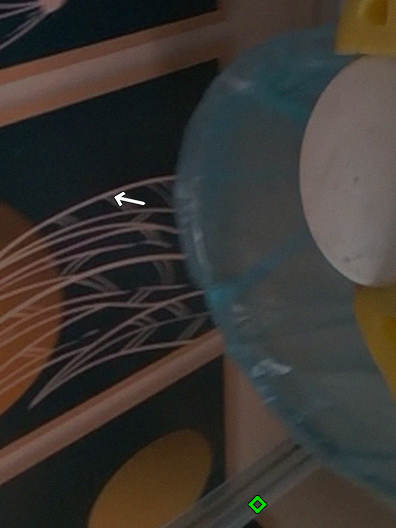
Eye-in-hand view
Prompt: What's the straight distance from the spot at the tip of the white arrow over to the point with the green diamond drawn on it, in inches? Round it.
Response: 20 inches

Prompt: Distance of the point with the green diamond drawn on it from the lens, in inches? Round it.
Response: 38 inches

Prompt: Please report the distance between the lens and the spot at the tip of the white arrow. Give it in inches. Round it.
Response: 25 inches

